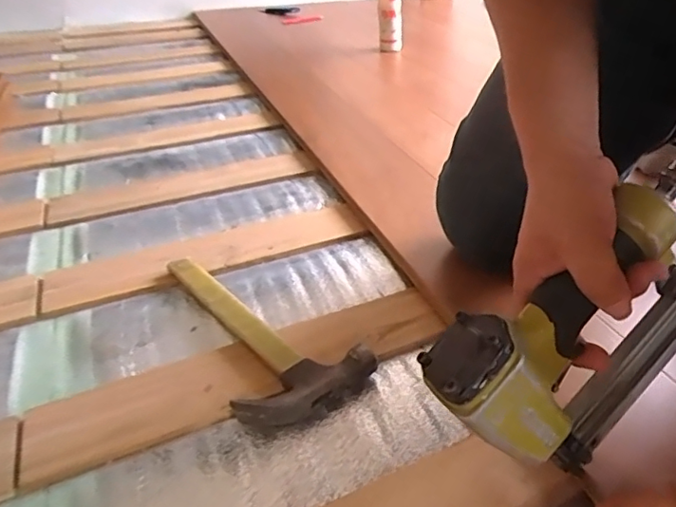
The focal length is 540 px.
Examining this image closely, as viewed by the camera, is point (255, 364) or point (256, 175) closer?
point (255, 364)

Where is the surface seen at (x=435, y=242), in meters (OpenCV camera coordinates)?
(0.124, -0.014, 0.679)

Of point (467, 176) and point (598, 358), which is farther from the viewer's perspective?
point (467, 176)

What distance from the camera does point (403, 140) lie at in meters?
0.962

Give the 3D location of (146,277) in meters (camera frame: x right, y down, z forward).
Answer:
(-0.221, 0.027, 0.680)

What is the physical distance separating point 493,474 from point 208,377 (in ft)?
0.894

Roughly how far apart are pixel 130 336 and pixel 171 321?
4.0 cm

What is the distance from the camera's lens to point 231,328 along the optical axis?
1.891 ft

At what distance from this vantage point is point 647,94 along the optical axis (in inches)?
20.88

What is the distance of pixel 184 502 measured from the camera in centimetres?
43.8

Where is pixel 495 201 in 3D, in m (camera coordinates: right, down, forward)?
(0.166, -0.055, 0.554)

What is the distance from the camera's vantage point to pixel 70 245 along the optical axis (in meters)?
0.775

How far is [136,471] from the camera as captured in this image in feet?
1.533

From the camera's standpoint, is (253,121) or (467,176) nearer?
(467,176)

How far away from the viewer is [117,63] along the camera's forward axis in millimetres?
1588

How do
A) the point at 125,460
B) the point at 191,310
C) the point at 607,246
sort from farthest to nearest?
the point at 191,310, the point at 125,460, the point at 607,246

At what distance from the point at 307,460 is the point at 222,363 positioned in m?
0.137

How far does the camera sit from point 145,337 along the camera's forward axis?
1.962 ft

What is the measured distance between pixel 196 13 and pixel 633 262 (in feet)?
6.813

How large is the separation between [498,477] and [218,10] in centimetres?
204.7

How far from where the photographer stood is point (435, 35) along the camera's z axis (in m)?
2.179

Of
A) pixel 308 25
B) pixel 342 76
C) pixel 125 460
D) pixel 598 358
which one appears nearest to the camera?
pixel 598 358

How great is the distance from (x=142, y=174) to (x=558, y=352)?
786 millimetres
